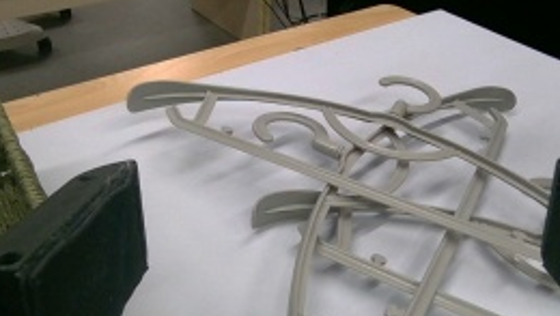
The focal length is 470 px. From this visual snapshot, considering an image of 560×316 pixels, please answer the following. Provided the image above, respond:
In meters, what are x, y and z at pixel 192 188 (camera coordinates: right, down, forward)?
(-0.070, 0.024, 0.379)

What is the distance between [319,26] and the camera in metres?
0.68

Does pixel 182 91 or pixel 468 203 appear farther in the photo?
pixel 182 91

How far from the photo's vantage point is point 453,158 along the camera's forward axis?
423 mm

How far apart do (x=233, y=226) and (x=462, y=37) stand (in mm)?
460

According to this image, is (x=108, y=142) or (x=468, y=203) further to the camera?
(x=108, y=142)

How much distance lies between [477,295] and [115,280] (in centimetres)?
28.4

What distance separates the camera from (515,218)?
365 mm

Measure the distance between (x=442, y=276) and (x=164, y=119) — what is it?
28.7 cm

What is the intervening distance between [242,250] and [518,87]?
0.39 metres

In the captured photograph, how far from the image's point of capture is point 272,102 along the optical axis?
444 millimetres

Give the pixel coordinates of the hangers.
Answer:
[378,188]

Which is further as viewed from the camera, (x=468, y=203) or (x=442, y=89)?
(x=442, y=89)

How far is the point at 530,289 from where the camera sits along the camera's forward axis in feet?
1.02

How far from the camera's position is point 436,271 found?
307 millimetres

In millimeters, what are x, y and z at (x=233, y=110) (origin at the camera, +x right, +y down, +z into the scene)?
(-46, -47, 469)

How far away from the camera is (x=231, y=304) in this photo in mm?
297

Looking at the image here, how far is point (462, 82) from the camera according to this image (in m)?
0.54
